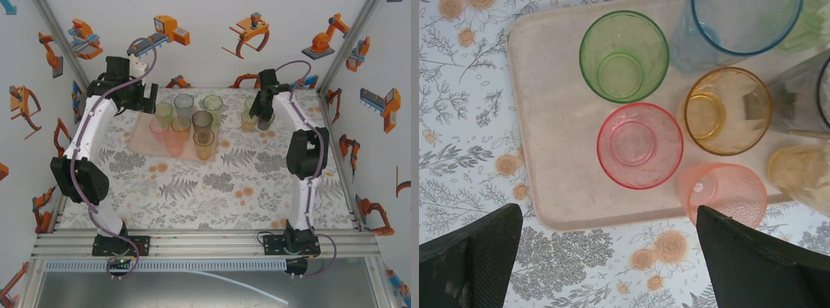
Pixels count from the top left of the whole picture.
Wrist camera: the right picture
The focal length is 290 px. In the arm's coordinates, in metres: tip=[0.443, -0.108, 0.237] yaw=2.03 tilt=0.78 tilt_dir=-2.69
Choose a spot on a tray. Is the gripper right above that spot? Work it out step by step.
Tray: at (557, 108)
Where the gripper would land: (608, 173)
Gap right in the picture ~ -0.065 m
Gap up in the picture ~ 0.081 m
Picture right, in the arm's axes = (cos(yaw), sin(yaw)) = (cos(2.03), sin(2.03)) = (-0.443, 0.896)
Picture up, in the arm's axes = (-sin(yaw), cos(yaw)) = (-0.896, -0.443)
Move = gap right * picture right + gap up * picture up = -0.065 * (-0.443, 0.896) + 0.081 * (-0.896, -0.443) = (-0.044, -0.094) m
Target = tip + move = (0.443, -0.108) + (-0.044, -0.094) = (0.399, -0.202) m
Length of the move = sqrt((-0.044)**2 + (-0.094)**2) = 0.104 m
Lined up (within 0.02 m)? 0.104 >= 0.02, so no
